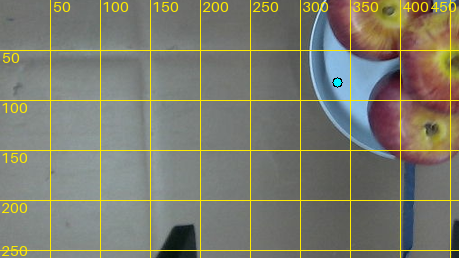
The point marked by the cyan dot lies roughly 8.6 in from the fingertips.
